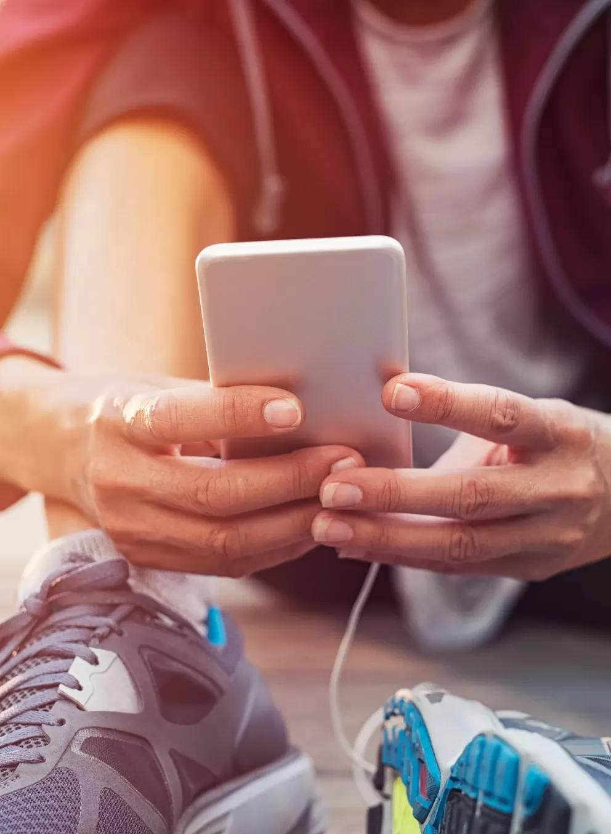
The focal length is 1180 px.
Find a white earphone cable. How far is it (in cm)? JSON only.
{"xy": [335, 700], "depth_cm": 50.3}
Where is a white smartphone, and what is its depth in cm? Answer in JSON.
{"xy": [313, 336], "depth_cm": 37.0}
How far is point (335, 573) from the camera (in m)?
0.610
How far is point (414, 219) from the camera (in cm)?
58.0
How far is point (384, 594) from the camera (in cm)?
62.4
